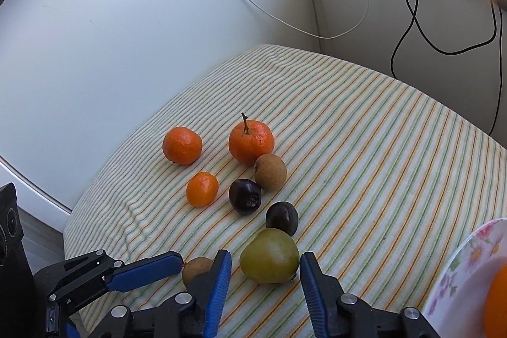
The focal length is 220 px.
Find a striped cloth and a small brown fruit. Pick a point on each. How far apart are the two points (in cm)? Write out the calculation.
Striped cloth: pixel (392, 176), depth ≈ 14.3 cm
Small brown fruit: pixel (270, 175), depth ≈ 15.3 cm
Offset in the image plane ≈ 9.2 cm
Depth offset = 15.3 - 14.3 = 1.0 cm
Distance = √(offset in the image plane² + depth offset²) = √(9.2² + 1.0²) = 9.3 cm
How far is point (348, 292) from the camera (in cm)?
11.6
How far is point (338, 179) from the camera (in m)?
0.153
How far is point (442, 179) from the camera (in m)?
0.128
